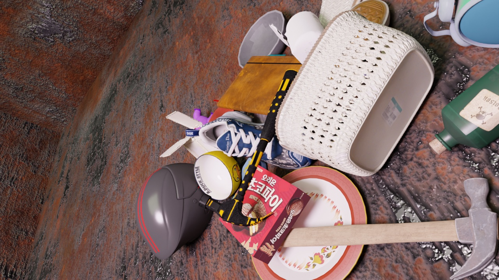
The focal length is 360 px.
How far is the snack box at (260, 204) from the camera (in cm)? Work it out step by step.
Edges: (288, 182), (242, 246)
Actual size parallel to the image plane ≈ 14.5 cm
Apparent size = sqrt((288 - 242)^2 + (246 - 182)^2) = 79 px
Depth = focal length * actual size / apparent size = 360 * 14.5 / 79 = 66.1 cm
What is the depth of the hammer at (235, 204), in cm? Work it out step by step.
Edges: (297, 72), (213, 211)
Actual size parallel to the image plane ≈ 29.4 cm
Apparent size = sqrt((297 - 213)^2 + (211 - 72)^2) = 162 px
Depth = focal length * actual size / apparent size = 360 * 29.4 / 162 = 65.3 cm
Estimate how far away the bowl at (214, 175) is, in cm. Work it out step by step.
Edges: (217, 150), (217, 200)
Actual size parallel to the image plane ≈ 11.8 cm
Apparent size = 200 - 150 = 50 px
Depth = focal length * actual size / apparent size = 360 * 11.8 / 50 = 85.0 cm
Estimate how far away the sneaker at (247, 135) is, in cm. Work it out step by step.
Edges: (202, 125), (312, 160)
Actual size parallel to the image plane ≈ 23.3 cm
Apparent size = sqrt((312 - 202)^2 + (160 - 125)^2) = 115 px
Depth = focal length * actual size / apparent size = 360 * 23.3 / 115 = 72.9 cm
